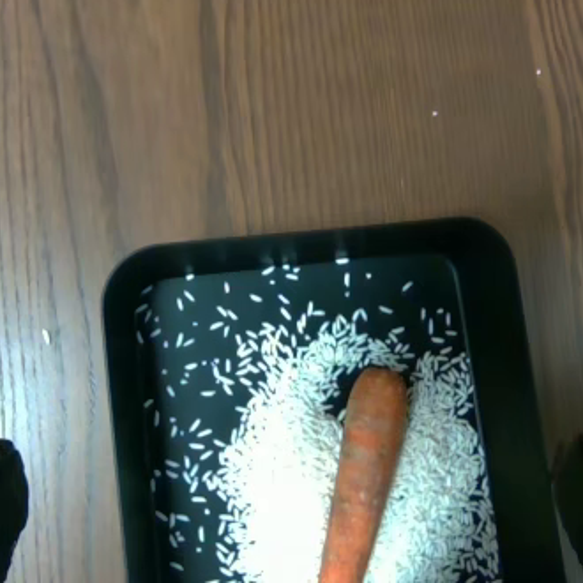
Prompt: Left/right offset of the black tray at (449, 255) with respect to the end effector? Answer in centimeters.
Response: Right by 8.5 centimeters

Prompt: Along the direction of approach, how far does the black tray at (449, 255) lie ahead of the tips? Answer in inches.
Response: 7.9 inches

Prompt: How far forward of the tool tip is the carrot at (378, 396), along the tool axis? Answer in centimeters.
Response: 14.0 centimeters

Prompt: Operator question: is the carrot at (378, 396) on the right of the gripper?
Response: Yes

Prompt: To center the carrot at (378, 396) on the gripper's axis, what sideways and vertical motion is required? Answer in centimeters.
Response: Right by 4.3 centimeters and down by 9.8 centimeters

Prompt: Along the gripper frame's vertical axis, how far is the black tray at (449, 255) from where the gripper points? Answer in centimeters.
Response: Down by 5.4 centimeters

